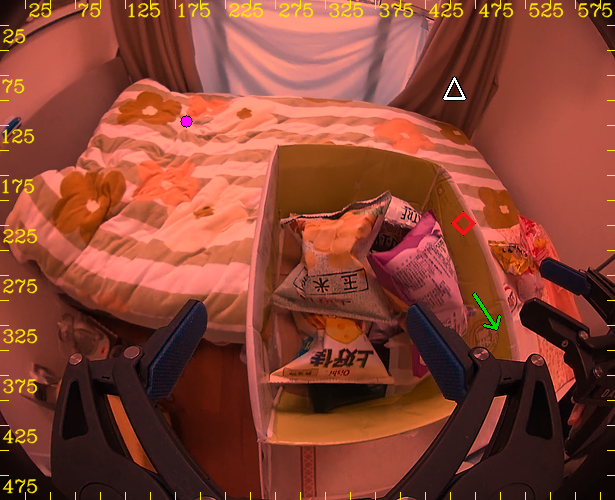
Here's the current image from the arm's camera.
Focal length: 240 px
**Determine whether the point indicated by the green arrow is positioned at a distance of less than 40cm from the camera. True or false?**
True

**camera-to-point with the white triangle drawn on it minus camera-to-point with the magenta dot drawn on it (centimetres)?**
15.1cm farther.

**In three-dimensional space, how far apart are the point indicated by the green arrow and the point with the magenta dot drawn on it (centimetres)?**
Straight line: 112.5cm.

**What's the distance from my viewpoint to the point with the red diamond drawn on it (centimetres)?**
It's roughly 25.2cm from the lens.

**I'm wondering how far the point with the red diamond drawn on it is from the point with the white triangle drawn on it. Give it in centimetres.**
approx 129.2cm

